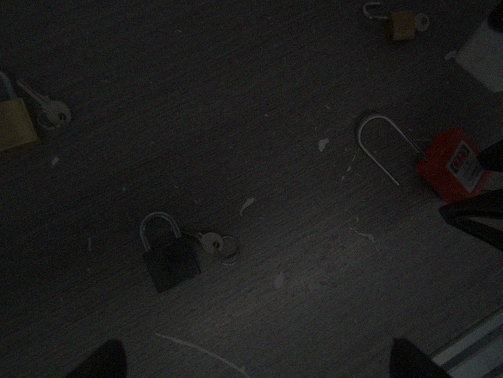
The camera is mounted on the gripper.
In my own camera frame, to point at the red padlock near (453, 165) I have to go up.
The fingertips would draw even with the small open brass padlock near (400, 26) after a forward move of 0.186 m.
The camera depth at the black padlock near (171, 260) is 0.187 m.
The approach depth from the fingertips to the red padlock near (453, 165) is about 0.136 m.
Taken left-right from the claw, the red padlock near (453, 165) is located 0.156 m to the right.
